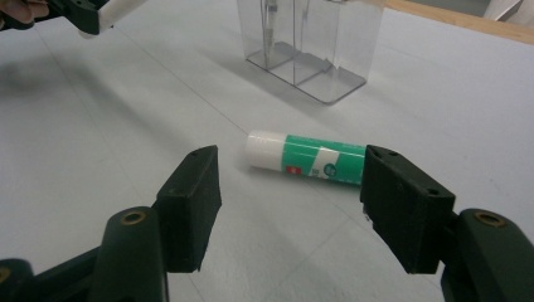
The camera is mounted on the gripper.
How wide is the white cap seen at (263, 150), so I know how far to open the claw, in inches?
1
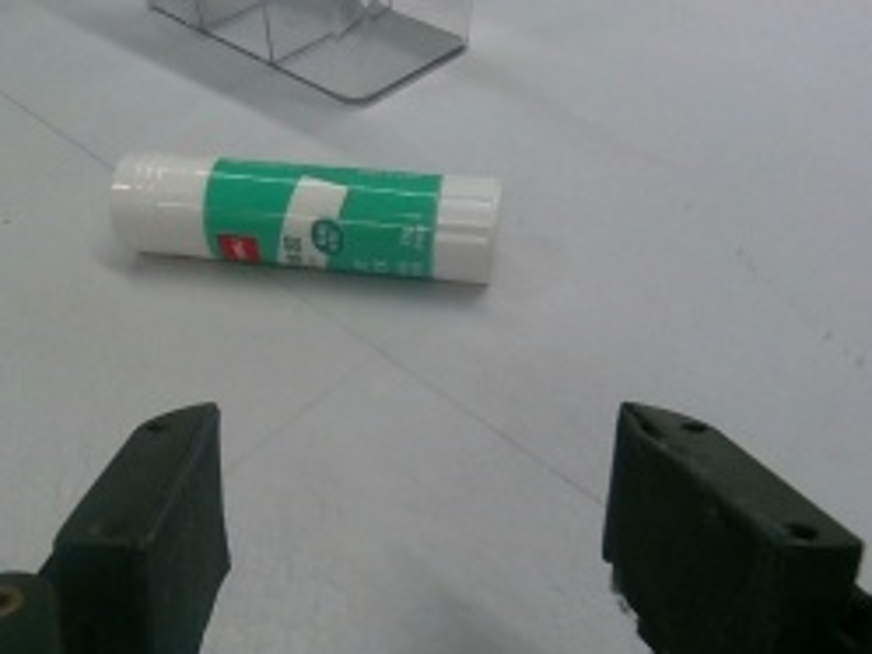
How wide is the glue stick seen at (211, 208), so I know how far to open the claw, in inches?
1
